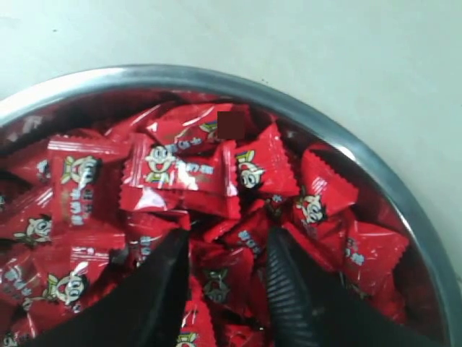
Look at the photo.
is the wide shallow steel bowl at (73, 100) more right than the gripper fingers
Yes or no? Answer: no
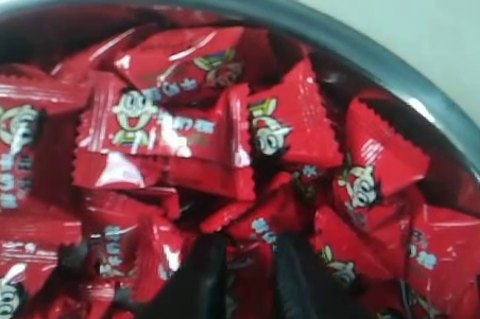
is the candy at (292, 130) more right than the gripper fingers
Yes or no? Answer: yes
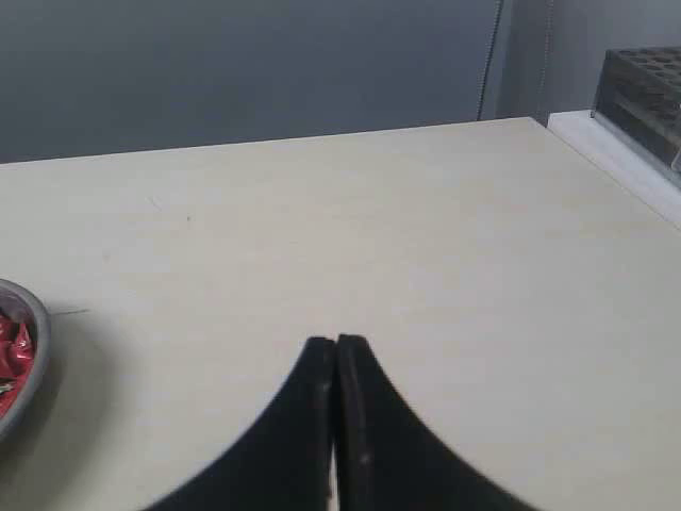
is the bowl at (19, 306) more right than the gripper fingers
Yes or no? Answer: no
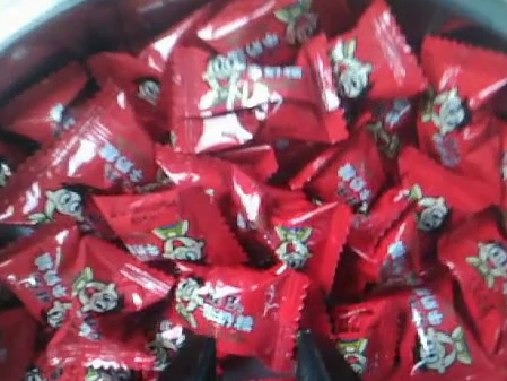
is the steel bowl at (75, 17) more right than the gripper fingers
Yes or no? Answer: no
